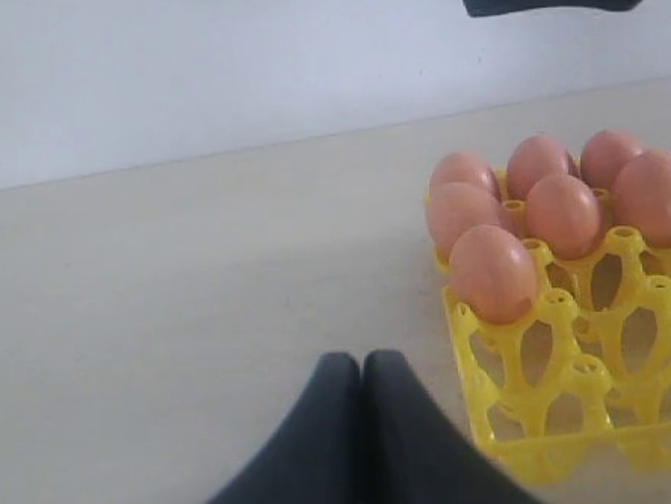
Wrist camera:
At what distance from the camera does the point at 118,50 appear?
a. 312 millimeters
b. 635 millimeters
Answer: b. 635 millimeters
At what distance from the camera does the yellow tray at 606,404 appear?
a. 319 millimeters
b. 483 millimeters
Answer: a. 319 millimeters
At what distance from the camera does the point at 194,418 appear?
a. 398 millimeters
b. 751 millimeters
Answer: a. 398 millimeters
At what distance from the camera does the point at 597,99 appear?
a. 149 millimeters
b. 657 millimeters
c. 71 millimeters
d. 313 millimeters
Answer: b. 657 millimeters
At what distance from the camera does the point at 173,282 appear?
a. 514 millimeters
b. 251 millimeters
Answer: a. 514 millimeters
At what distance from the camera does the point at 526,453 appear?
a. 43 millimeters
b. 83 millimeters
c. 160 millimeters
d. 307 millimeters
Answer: d. 307 millimeters
